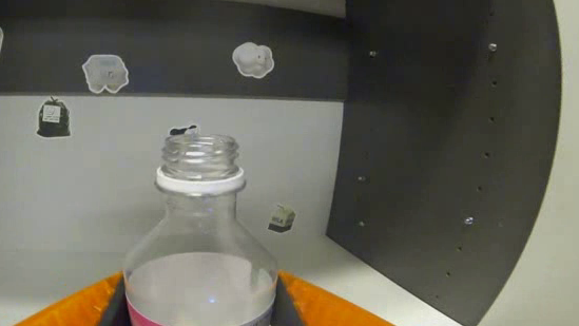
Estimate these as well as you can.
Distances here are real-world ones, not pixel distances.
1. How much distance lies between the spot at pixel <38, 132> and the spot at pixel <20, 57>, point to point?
3.4 inches
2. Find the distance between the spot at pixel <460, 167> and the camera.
11.0 inches
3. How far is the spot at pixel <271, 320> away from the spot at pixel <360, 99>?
12.8 inches
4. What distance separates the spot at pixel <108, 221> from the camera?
12.2 inches
